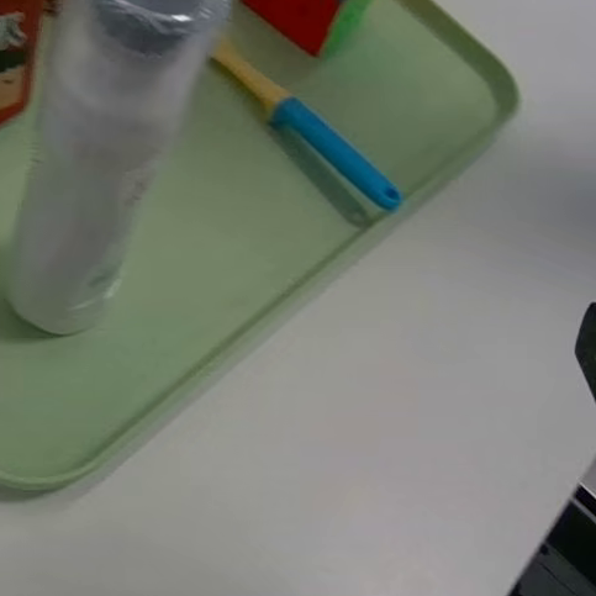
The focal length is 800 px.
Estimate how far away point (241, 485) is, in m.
0.30
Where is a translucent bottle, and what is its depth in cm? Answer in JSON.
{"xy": [147, 4], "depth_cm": 18.0}
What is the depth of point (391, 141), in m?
0.41
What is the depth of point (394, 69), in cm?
44.3
